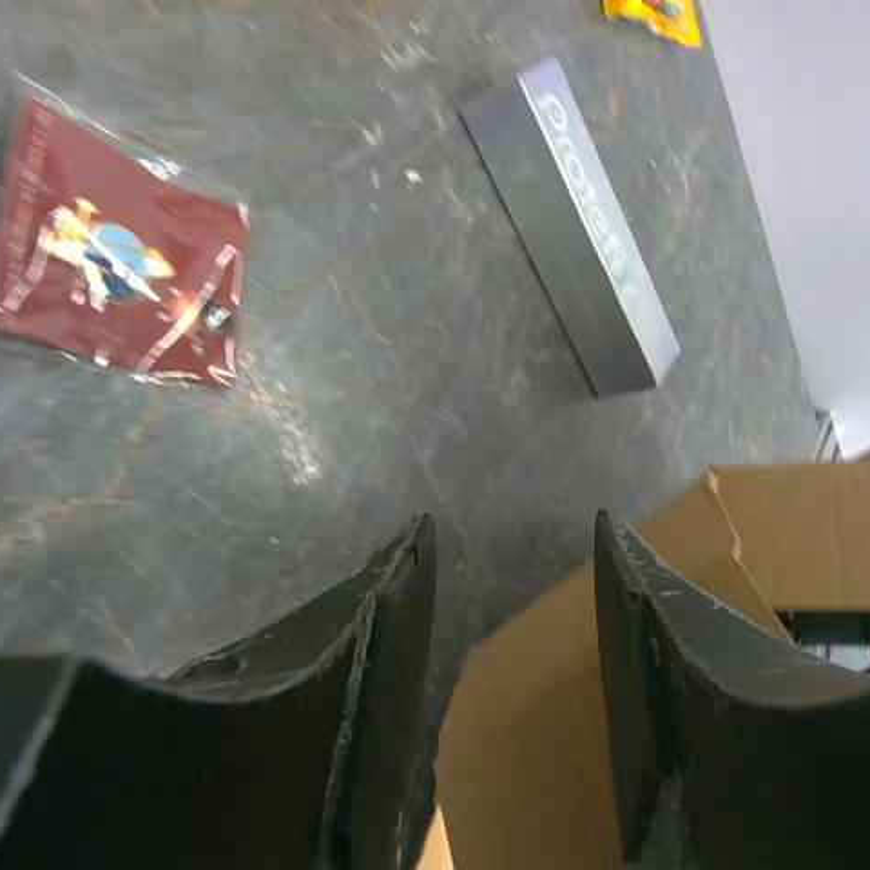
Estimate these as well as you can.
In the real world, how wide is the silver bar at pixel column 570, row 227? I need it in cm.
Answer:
The real width of the silver bar at pixel column 570, row 227 is roughly 5.4 cm.
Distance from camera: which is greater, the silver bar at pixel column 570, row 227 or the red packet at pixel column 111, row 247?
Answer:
Checking the silver bar at pixel column 570, row 227 against the red packet at pixel column 111, row 247, the farther from the camera turns out to be the silver bar.
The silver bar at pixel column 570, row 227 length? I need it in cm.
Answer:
Measured along its longest side, the silver bar at pixel column 570, row 227 is about 16.6 cm.
